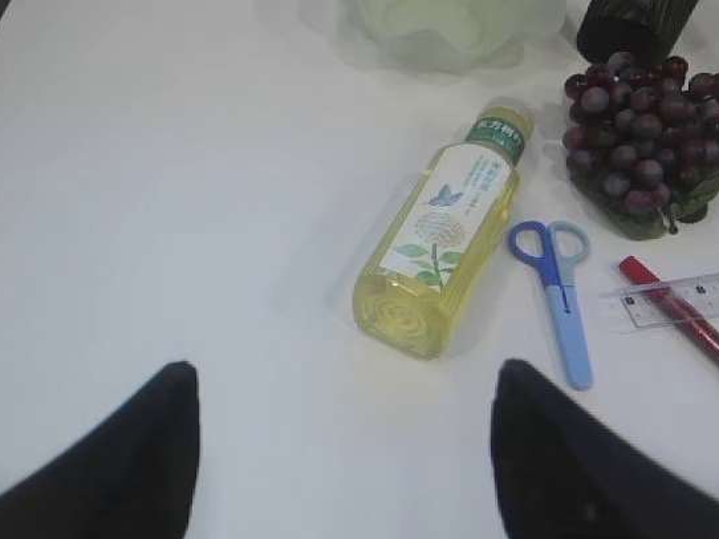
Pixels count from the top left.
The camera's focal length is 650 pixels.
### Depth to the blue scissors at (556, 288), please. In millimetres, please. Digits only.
420

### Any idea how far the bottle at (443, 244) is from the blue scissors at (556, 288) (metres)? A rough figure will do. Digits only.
0.10

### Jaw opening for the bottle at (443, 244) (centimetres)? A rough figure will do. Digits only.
6

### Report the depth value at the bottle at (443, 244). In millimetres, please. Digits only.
368

